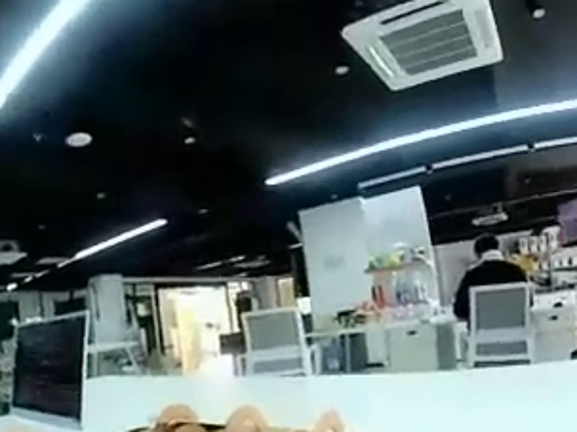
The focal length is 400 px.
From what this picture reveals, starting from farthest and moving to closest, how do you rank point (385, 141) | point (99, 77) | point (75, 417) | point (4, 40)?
point (385, 141) > point (99, 77) > point (4, 40) > point (75, 417)

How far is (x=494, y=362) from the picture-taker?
2296 mm

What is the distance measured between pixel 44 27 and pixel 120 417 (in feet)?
6.41

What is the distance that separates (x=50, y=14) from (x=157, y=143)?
1.88m

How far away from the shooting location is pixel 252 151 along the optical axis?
12.731 ft

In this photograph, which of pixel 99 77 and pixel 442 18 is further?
pixel 99 77

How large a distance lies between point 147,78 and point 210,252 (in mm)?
3167

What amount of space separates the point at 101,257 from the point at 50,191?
163.8cm

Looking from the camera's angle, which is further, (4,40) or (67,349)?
(4,40)

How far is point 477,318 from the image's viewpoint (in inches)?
94.29

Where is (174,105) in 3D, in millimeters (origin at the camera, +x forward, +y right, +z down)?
(2982, -840, -891)

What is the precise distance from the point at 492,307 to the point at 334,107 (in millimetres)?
1957

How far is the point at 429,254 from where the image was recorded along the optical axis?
3797mm

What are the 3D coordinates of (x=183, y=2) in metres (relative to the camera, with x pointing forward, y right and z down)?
(2.006, -0.501, -1.243)

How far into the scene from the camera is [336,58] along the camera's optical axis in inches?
105.17

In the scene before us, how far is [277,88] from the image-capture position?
9.767 feet

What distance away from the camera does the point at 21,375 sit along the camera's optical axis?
768 millimetres

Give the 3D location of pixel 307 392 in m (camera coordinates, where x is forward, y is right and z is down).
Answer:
(0.942, 0.060, 0.438)

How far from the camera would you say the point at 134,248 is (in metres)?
5.21

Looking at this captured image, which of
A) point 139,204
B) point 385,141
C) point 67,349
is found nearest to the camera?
point 67,349

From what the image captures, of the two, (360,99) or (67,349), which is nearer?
(67,349)

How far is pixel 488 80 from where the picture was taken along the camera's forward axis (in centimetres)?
291.7

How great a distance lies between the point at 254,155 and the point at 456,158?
249.2 centimetres
